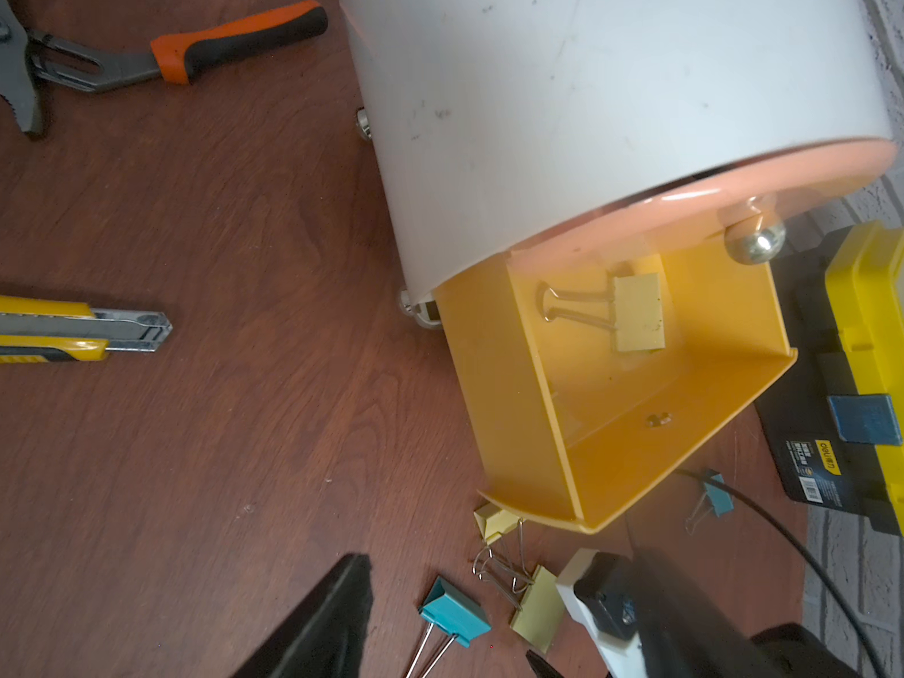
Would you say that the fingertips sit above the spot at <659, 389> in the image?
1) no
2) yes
1)
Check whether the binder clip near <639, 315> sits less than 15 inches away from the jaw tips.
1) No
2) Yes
2)
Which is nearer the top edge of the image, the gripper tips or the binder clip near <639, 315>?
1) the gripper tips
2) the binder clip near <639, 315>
2)
